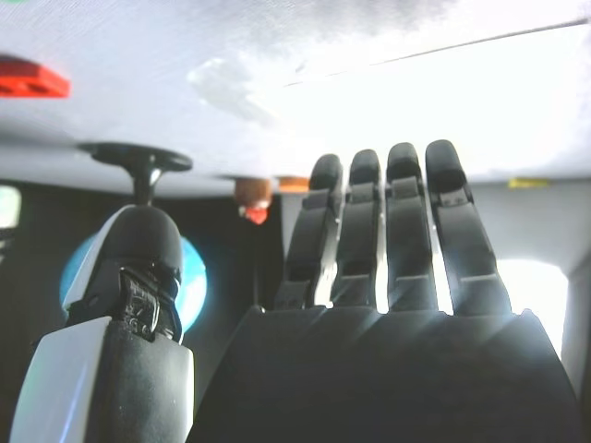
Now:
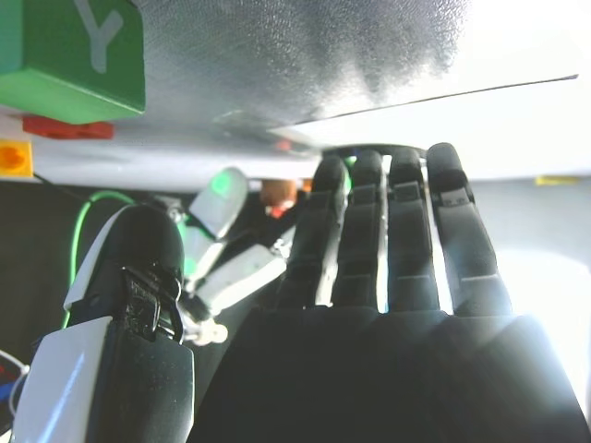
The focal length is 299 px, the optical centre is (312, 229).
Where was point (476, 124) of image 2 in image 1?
[468, 98]
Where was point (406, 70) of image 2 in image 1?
[413, 3]
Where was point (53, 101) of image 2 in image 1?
out of view
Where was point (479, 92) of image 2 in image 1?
[482, 45]
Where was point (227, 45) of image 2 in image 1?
out of view
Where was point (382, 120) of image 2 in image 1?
[375, 85]
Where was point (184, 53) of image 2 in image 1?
out of view
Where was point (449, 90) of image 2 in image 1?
[451, 40]
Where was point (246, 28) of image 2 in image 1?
out of view
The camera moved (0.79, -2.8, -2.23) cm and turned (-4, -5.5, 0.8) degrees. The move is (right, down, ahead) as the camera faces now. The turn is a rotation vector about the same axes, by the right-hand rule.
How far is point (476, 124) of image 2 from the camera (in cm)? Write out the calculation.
Same point in image 1: (468, 98)
Lens distortion: small
Corrected for the turn = (468, 98) rotated by (4, 5.5, -0.8) degrees = (511, 61)
Disparity in y = 61 - 124 = -63 px
Pixels from centre = 61 - 229 = -168 px
Depth = (focal length * move down - pixels from centre * move ahead) / disparity = (299 * (-2.8) - (-168) * (-2.23)) / (-63) = (-837.2 - 374.64) / (-63) = -1211.84 / (-63) = 19.2 cm
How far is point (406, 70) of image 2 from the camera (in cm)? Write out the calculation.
Same point in image 1: (413, 3)
Lens distortion: small
Corrected for the turn = (413, 3) rotated by (4, 5.5, -0.8) degrees = (450, -44)
Disparity in y = -44 - 70 = -114 px
Pixels from centre = -44 - 229 = -273 px
Depth = (focal length * move down - pixels from centre * move ahead) / disparity = (299 * (-2.8) - (-273) * (-2.23)) / (-114) = (-837.2 - 608.79) / (-114) = -1445.99 / (-114) = 12.7 cm
